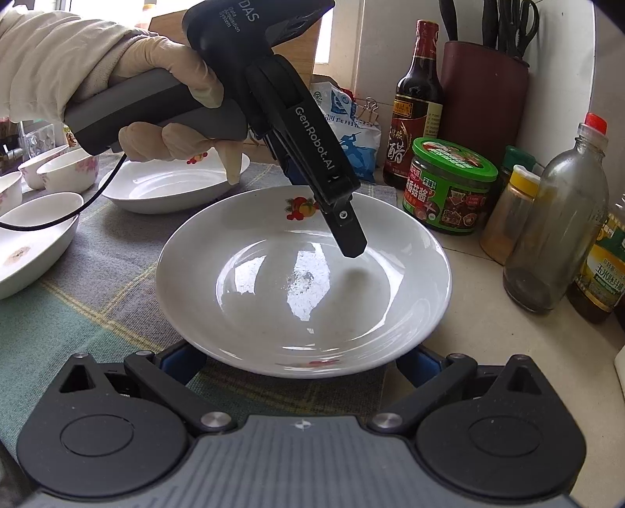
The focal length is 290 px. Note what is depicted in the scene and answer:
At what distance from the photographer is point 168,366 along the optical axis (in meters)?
0.094

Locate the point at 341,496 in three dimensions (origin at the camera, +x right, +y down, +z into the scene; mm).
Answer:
(6, 37, 36)

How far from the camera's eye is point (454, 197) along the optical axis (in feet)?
0.857

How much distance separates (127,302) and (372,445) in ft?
0.614

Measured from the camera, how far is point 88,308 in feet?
0.543

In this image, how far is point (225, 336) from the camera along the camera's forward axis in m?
0.139

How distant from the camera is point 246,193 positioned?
0.211m

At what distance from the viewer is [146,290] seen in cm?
18.7

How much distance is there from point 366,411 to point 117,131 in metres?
0.221

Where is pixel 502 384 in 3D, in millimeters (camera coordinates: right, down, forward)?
(55, 32, 61)

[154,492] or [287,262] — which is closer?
[154,492]

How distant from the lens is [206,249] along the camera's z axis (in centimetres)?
18.4

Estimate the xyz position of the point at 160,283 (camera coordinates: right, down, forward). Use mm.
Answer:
(-70, 8, 132)

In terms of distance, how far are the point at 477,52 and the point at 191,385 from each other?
445 millimetres

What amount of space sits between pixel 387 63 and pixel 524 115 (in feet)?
0.760

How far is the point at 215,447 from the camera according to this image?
0.046 metres

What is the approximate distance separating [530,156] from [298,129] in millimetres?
286

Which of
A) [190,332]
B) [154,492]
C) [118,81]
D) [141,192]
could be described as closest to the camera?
[154,492]

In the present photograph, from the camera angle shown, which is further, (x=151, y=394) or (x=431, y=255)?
(x=431, y=255)

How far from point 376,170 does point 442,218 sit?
184mm

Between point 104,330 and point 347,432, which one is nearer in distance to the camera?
point 347,432

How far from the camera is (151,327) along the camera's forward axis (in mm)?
162

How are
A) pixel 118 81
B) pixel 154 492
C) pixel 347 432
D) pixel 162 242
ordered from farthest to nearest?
pixel 162 242, pixel 118 81, pixel 347 432, pixel 154 492
